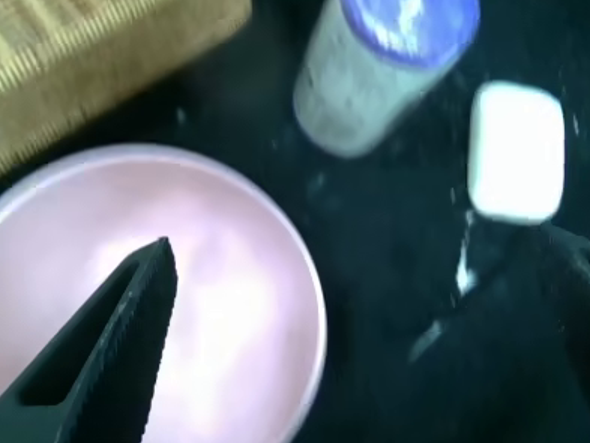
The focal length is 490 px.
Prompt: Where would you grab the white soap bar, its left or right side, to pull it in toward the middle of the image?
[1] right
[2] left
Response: [2]

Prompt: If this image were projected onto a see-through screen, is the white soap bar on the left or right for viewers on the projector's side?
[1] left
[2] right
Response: [2]

